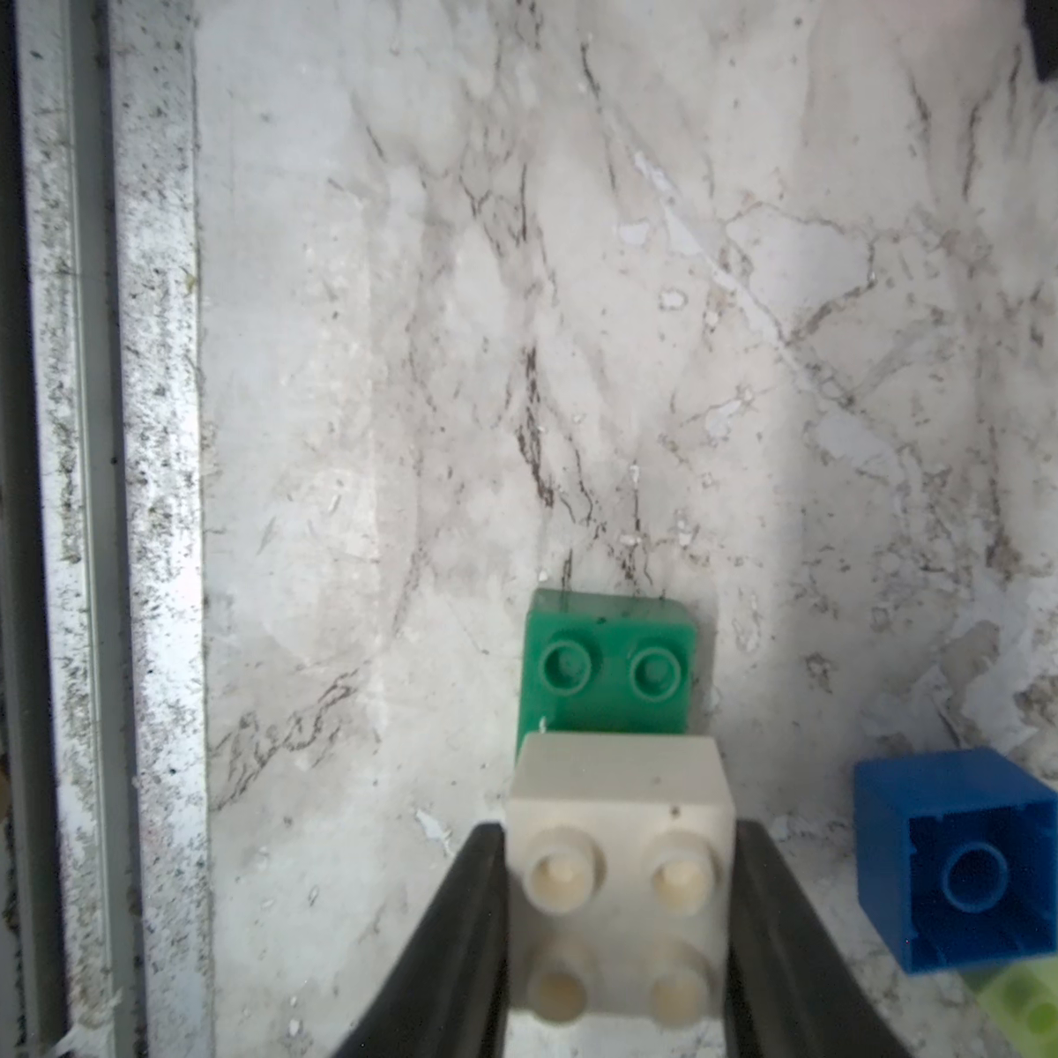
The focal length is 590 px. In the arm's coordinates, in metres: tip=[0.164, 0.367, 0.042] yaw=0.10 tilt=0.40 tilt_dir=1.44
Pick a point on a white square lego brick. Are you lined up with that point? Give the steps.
White square lego brick: at (621, 902)
Going straight down, the gripper lands at: (605, 863)
Gap right in the picture ≈ 0.000 m
Gap up in the picture ≈ 0.004 m
Picture right, in the arm's axes = (cos(yaw), sin(yaw)) = (cos(0.10), sin(0.10)) = (0.995, 0.100)
Picture up, in the arm's axes = (-sin(yaw), cos(yaw)) = (-0.100, 0.995)
Move = gap right × picture right + gap up × picture up = 0.000 × (0.995, 0.100) + 0.004 × (-0.100, 0.995) = (0.000, 0.004) m
New position = tip + move = (0.164, 0.367) + (0.000, 0.004) = (0.164, 0.371) m
Length of the move = √(0.000² + 0.004²) = 0.004 m
Lined up (within 0.02 m)? 0.004 < 0.02, so yes
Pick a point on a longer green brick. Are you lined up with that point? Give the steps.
Longer green brick: at (607, 668)
Going straight down, the gripper lands at: (605, 863)
Gap right in the picture ≈ 0.002 m
Gap up in the picture ≈ 0.025 m
Picture right, in the arm's axes = (cos(yaw), sin(yaw)) = (cos(0.10), sin(0.10)) = (0.995, 0.100)
Picture up, in the arm's axes = (-sin(yaw), cos(yaw)) = (-0.100, 0.995)
Move = gap right × picture right + gap up × picture up = 0.002 × (0.995, 0.100) + 0.025 × (-0.100, 0.995) = (-0.001, 0.025) m
New position = tip + move = (0.164, 0.367) + (-0.001, 0.025) = (0.163, 0.392) m
Length of the move = √((-0.001)² + 0.025²) = 0.025 m
Lined up (within 0.02 m)? 0.025 ≥ 0.02, so no
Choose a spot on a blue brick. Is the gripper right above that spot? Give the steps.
Blue brick: at (956, 856)
Going straight down, the gripper lands at: (605, 863)
Gap right in the picture ≈ 0.069 m
Gap up in the picture ≈ -0.010 m
Picture right, in the arm's axes = (cos(yaw), sin(yaw)) = (cos(0.10), sin(0.10)) = (0.995, 0.100)
Picture up, in the arm's axes = (-sin(yaw), cos(yaw)) = (-0.100, 0.995)
Move = gap right × picture right + gap up × picture up = 0.069 × (0.995, 0.100) + (-0.010) × (-0.100, 0.995) = (0.070, -0.003) m
New position = tip + move = (0.164, 0.367) + (0.070, -0.003) = (0.234, 0.364) m
Length of the move = √(0.070² + (-0.003)²) = 0.070 m
Lined up (within 0.02 m)? 0.070 ≥ 0.02, so no
